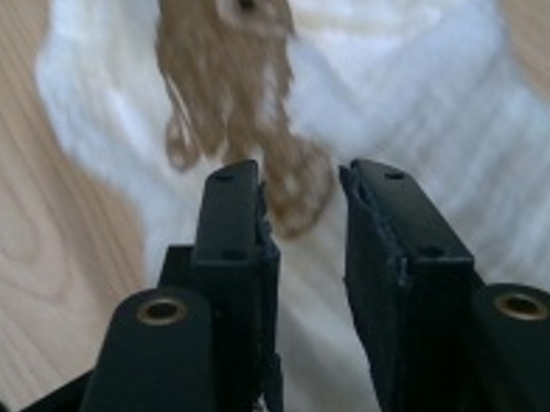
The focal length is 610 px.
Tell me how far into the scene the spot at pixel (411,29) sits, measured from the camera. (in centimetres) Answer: Maybe 16.9 cm.
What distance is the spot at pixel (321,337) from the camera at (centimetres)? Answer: Roughly 11.5 cm.
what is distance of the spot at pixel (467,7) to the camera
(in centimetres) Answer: About 16.9 cm.
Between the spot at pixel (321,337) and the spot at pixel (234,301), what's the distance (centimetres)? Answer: It's about 4.5 cm.
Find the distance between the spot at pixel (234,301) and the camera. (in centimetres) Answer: The depth is 7.4 cm.
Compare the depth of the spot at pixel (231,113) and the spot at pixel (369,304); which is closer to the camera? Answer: The spot at pixel (369,304) is the nearer one.
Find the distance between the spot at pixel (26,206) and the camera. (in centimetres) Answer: That's 16.1 cm.
